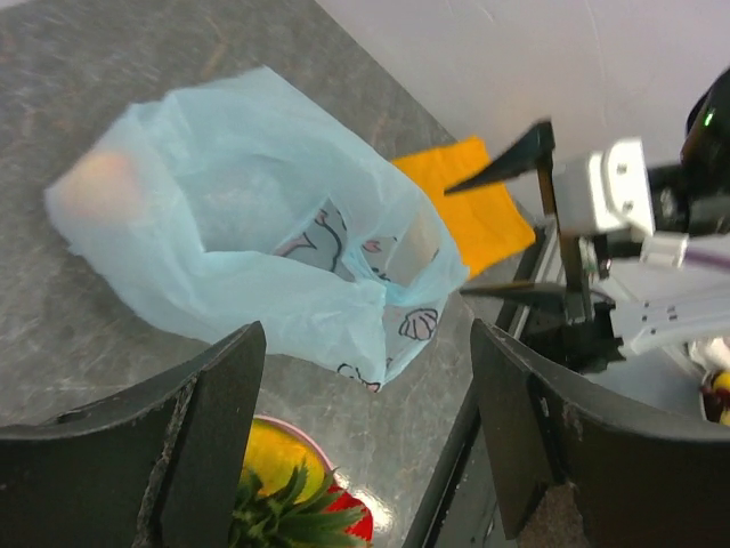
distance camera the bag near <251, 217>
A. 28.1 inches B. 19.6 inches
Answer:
B.
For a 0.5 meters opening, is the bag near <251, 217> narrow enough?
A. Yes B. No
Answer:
A.
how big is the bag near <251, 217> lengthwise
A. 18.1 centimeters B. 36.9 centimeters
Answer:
B.
